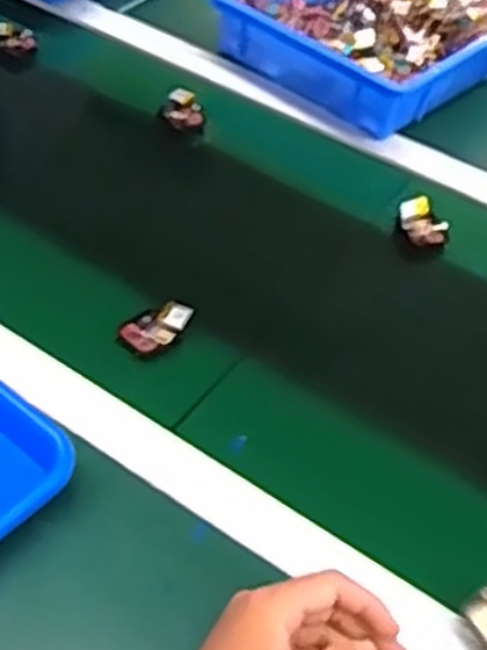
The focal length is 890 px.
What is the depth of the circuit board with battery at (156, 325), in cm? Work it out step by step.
Edge pixels: (124, 347), (194, 309)
Actual size ≈ 6.1 cm
Size in pixels = √((194 − 124)² + (347 − 309)²) = 80 px
Distance = focal length × actual size / size in pixels = 890 × 6.1 / 80 = 67.9 cm
